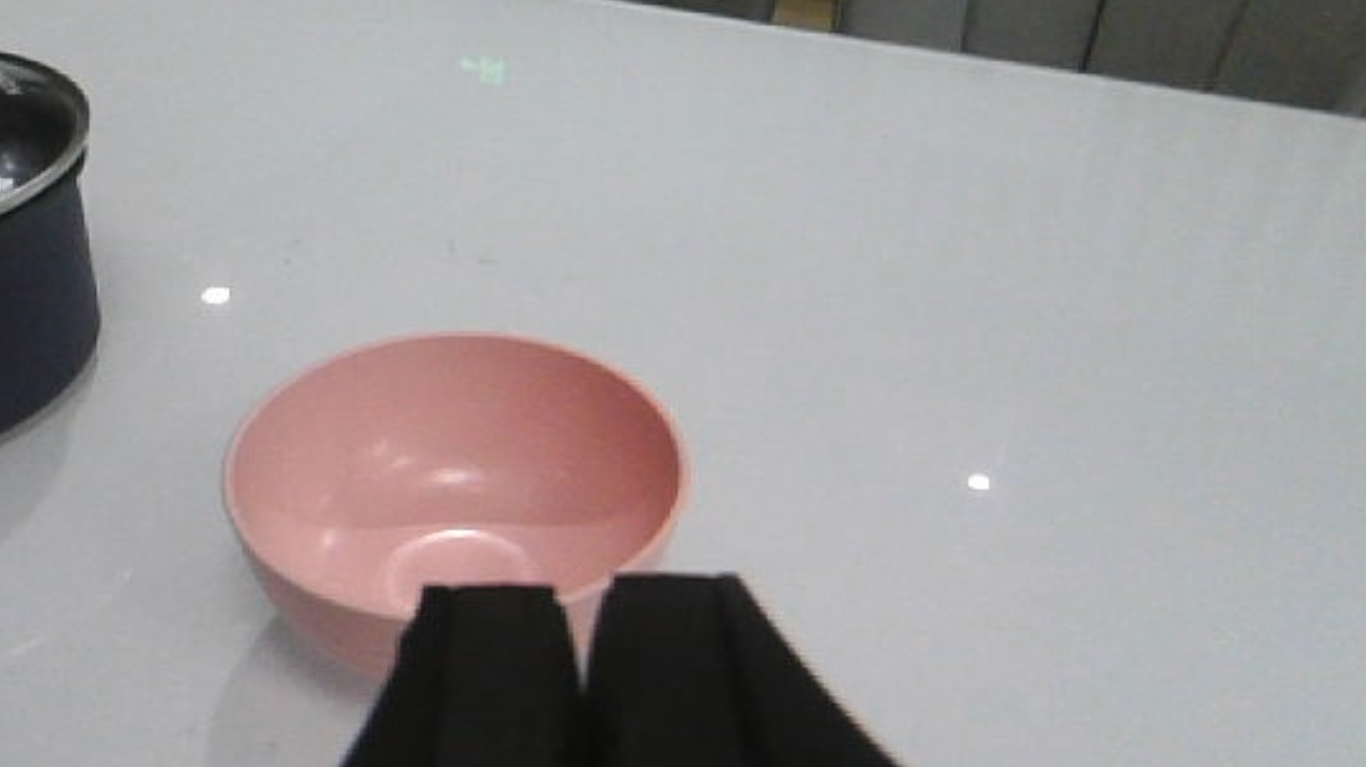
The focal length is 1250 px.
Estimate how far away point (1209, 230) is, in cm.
63.7
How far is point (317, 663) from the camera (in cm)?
37.5
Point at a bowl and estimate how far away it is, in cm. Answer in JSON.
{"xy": [462, 457], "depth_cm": 41.8}
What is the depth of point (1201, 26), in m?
1.130
